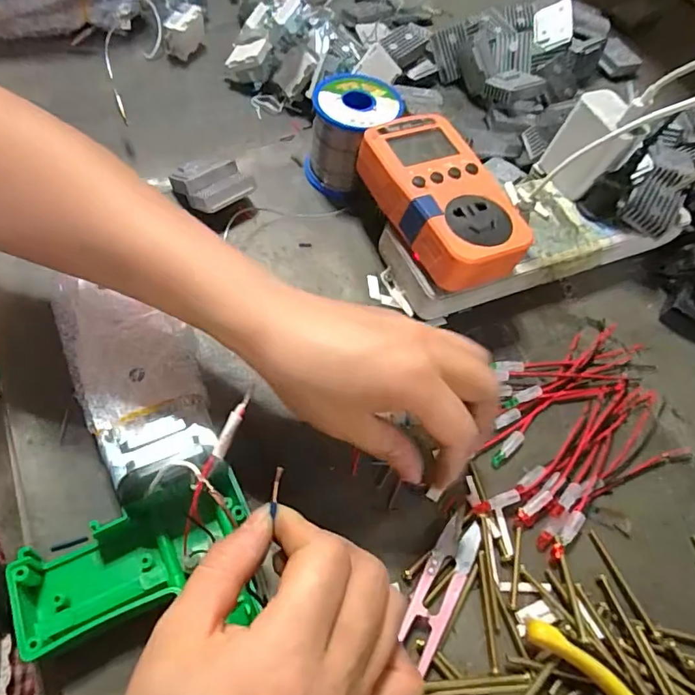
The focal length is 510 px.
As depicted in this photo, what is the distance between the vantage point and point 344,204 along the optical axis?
0.41 meters

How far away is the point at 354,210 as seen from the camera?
0.41m

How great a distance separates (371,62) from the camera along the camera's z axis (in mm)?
402

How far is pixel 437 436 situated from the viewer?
23.8 centimetres

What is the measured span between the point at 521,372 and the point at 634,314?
0.11m

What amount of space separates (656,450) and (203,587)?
297 millimetres

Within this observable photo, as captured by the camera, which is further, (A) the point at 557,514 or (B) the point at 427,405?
(A) the point at 557,514

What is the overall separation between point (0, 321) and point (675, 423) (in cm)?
44.6

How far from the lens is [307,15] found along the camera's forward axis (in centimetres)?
42.2

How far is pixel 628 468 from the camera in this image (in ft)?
1.09

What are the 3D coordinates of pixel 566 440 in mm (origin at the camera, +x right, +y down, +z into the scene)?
(134, 59, 335)

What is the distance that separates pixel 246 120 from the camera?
0.45m

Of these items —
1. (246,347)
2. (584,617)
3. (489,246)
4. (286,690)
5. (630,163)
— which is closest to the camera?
(286,690)

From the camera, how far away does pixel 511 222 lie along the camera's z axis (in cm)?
33.3

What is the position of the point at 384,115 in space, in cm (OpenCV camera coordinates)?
(2.3, -16.4, 37.2)

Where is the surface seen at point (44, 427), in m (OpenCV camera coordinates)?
(-0.181, 0.048, 0.278)

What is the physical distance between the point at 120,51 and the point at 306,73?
0.609 ft

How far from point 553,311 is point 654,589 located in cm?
18.4

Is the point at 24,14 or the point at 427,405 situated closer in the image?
the point at 427,405

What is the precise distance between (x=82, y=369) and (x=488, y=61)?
44.4 cm

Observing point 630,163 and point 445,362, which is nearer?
point 445,362

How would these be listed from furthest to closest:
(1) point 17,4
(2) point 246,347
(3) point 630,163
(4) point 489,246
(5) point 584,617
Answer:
(1) point 17,4 > (3) point 630,163 > (4) point 489,246 > (5) point 584,617 > (2) point 246,347

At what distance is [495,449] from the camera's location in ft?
1.06
